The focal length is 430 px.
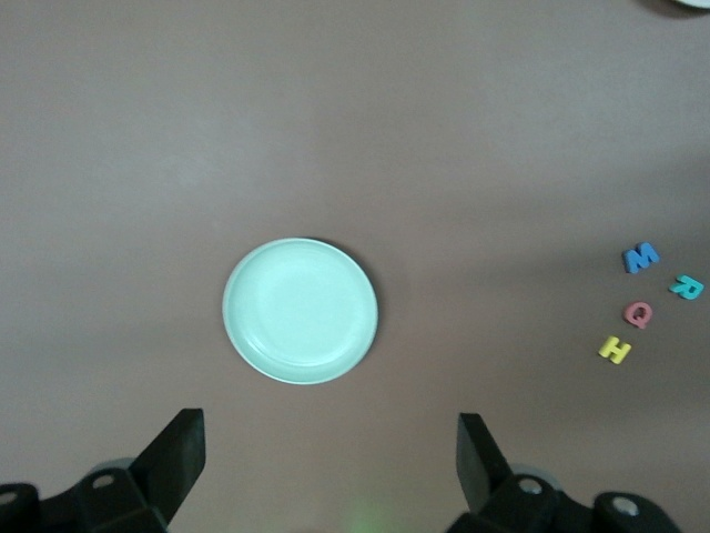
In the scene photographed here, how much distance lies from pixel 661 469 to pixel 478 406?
0.972ft

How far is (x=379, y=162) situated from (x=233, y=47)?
0.735ft

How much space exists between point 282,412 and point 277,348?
0.100m

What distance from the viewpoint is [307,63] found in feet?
1.702

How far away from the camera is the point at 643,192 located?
0.549m

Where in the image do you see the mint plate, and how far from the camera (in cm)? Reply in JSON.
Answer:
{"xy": [301, 311], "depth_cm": 58.2}

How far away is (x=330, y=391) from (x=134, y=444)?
0.303 m

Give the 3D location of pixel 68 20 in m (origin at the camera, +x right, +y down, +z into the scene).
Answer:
(-0.347, -0.299, 0.510)

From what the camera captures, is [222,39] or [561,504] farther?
[222,39]

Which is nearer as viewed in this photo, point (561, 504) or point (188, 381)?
point (561, 504)

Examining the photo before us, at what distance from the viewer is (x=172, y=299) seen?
0.583 metres

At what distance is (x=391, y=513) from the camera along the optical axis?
2.139 feet

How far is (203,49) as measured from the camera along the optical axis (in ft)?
1.693

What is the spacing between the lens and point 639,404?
2.006 ft

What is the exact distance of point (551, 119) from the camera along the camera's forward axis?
53.0cm

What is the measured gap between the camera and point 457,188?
549mm

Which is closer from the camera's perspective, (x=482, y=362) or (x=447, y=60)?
(x=447, y=60)

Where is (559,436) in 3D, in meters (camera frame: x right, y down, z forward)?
(0.293, 0.242, 0.623)
